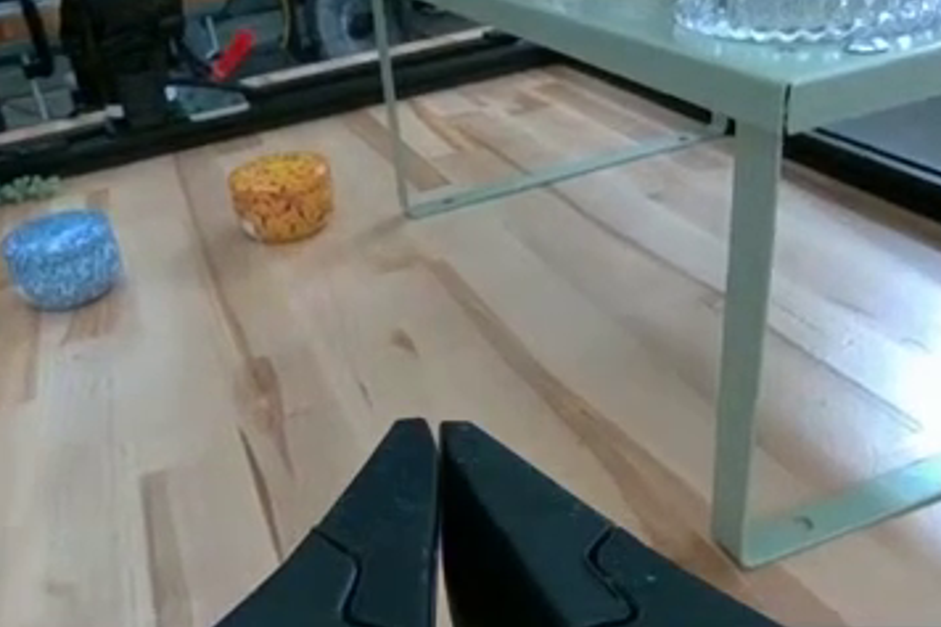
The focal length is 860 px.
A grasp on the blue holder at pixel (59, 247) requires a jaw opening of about 6.0 cm.
